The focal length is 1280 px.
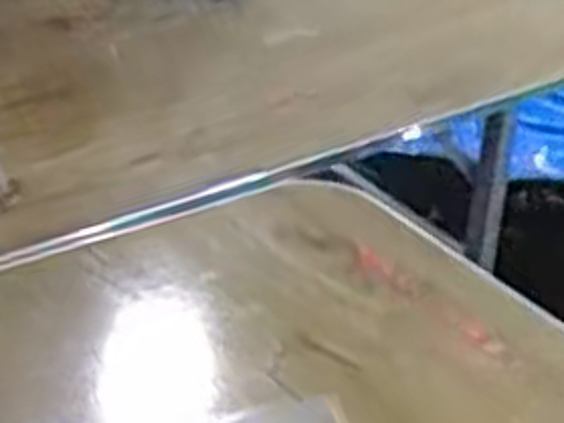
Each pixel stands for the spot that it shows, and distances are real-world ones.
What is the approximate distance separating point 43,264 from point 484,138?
77.0 cm

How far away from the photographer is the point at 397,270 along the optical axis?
0.97 meters

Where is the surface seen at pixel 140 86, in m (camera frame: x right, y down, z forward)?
(-0.141, -0.125, 1.264)

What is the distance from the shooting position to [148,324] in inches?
34.48

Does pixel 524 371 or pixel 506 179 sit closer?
pixel 524 371

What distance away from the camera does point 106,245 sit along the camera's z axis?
958 mm

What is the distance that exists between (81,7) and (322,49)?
25.5 centimetres

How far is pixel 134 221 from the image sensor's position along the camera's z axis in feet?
3.23

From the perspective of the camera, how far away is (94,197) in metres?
1.01

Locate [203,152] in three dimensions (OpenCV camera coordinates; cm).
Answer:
(-6.7, -5.0, 108.8)

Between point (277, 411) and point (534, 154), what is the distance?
3.868 ft

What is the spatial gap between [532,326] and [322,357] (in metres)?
0.16

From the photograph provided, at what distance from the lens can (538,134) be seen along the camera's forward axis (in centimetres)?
194.5

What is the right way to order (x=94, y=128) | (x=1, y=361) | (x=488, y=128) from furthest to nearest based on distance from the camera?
(x=488, y=128), (x=94, y=128), (x=1, y=361)

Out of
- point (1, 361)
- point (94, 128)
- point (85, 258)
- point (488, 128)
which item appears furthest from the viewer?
point (488, 128)

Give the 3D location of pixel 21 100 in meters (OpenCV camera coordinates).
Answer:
(-0.253, -0.108, 1.222)

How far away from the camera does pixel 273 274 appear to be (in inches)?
37.67

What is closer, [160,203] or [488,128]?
[160,203]

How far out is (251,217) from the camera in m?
1.00

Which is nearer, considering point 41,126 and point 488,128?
point 41,126

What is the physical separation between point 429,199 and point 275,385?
0.78m

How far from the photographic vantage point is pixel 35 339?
0.85 m

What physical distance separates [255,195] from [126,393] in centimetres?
27.8
